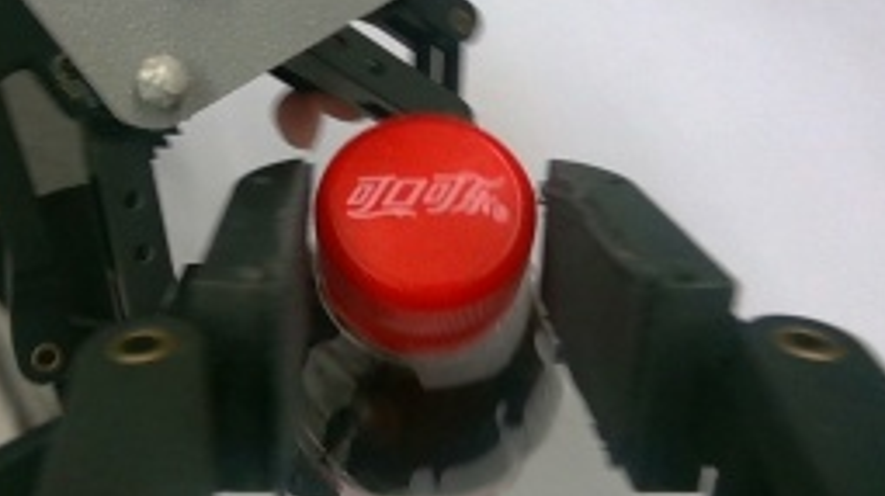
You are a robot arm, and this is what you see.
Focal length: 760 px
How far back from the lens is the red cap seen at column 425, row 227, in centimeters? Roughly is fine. Roughly 9 centimeters from the viewpoint.
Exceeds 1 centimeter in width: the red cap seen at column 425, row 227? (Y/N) Y.
